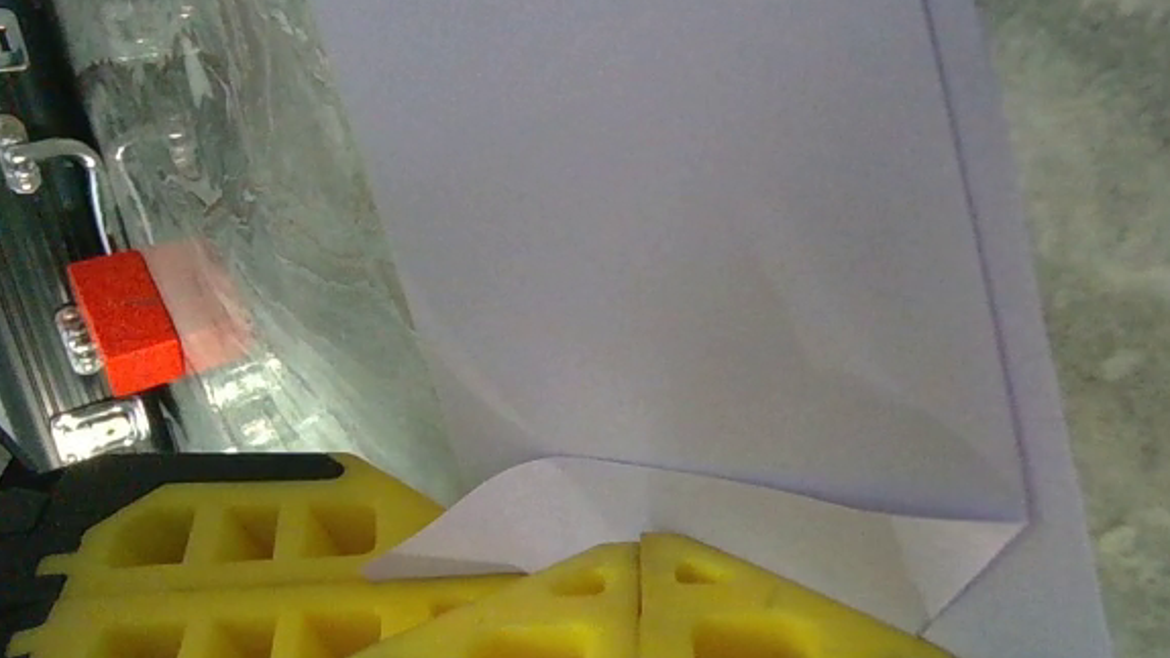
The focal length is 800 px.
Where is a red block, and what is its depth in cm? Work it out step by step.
Location: (115, 292)
Endpoints: (103, 258), (153, 385)
Apparent span = √((153 − 103)² + (385 − 258)²) = 136 px
Real span ≈ 6.5 cm
Distance = focal length × real span / apparent span = 800 × 6.5 / 136 = 38.2 cm
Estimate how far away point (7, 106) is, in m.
0.365
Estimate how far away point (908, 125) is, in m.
0.055
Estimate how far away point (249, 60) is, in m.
0.165
